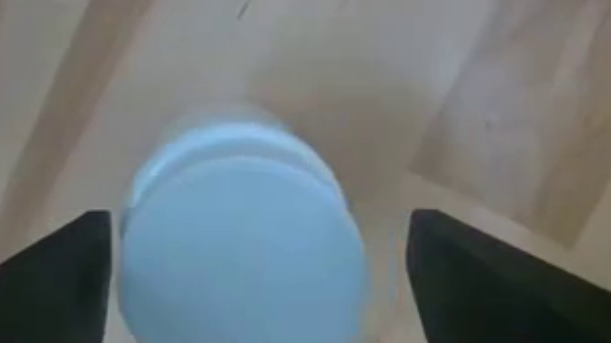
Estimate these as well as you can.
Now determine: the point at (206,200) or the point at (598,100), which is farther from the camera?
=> the point at (598,100)
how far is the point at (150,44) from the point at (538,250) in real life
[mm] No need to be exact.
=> approximately 108 mm
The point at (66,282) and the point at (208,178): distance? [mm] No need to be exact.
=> approximately 23 mm
